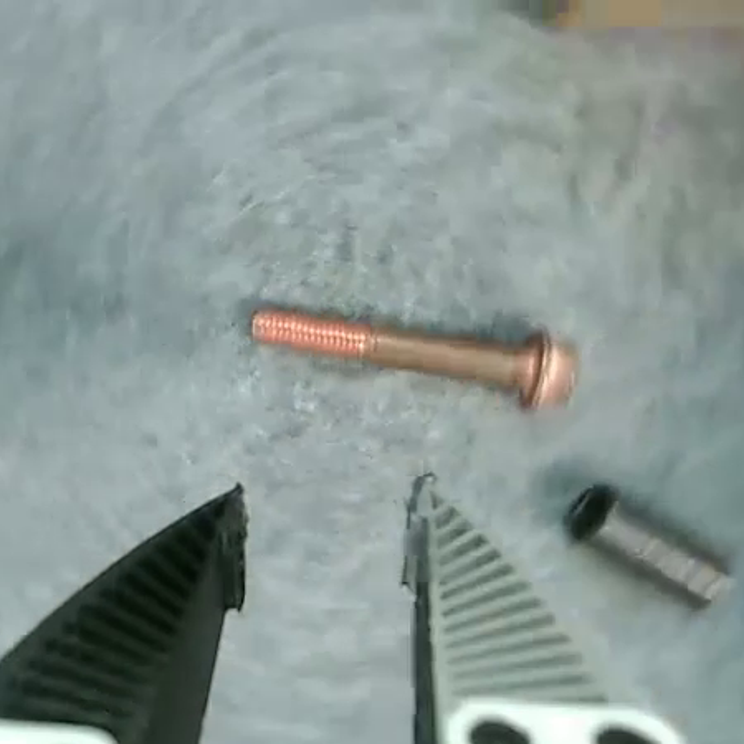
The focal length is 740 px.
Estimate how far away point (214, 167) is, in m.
0.177
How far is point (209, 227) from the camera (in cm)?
18.0
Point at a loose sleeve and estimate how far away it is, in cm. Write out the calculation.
Pixel: (647, 543)
Edges: (635, 573), (663, 523)
Apparent size = sqrt((663 - 635)^2 + (573 - 523)^2) = 57 px
Actual size ≈ 1.4 cm
Distance from the camera = focal length * actual size / apparent size = 740 * 1.4 / 57 = 18.2 cm
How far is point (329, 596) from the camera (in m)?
0.201
